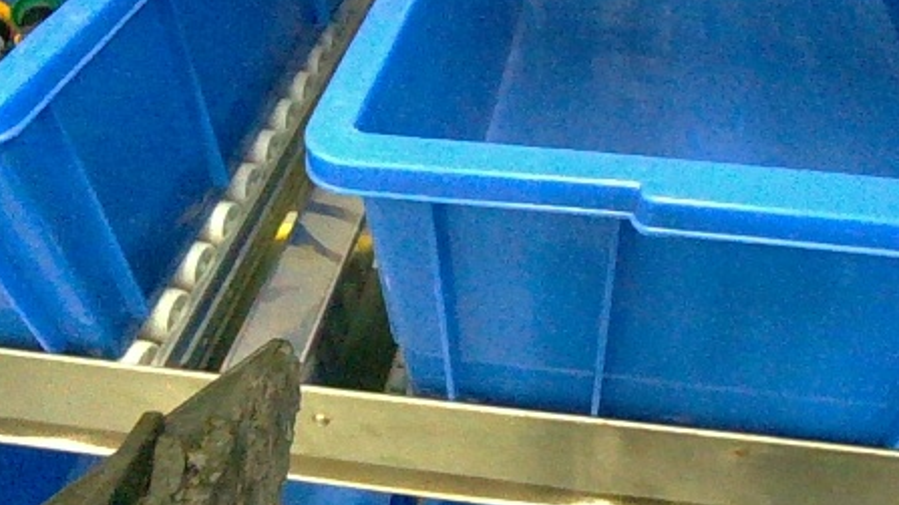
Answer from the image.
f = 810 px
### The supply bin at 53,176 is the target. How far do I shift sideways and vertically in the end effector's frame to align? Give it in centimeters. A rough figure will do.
Left by 22 cm, down by 9 cm

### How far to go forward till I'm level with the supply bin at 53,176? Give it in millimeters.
217 mm

